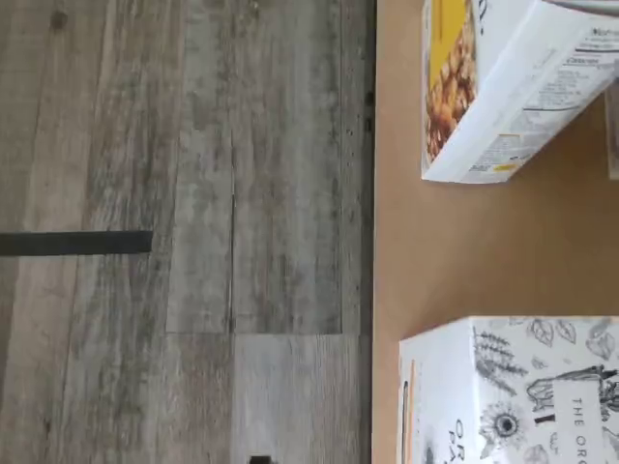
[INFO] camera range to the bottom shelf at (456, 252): 39 centimetres
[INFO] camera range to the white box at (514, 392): 19 centimetres
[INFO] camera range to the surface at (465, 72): 29 centimetres
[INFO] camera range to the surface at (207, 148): 48 centimetres
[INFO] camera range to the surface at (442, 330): 25 centimetres
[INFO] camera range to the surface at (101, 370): 44 centimetres
